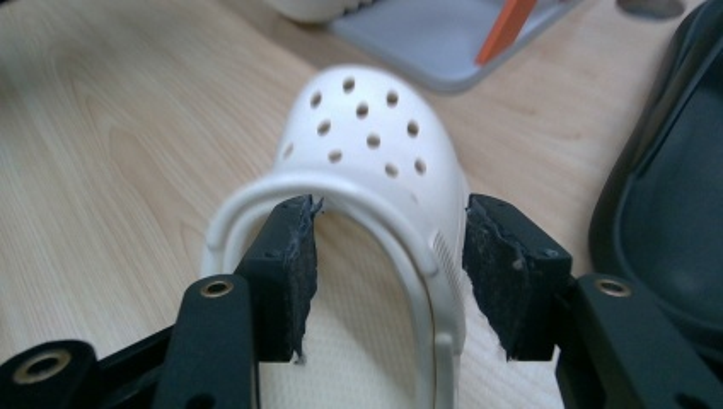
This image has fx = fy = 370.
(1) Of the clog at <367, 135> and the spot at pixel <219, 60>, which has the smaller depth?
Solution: The clog at <367, 135>.
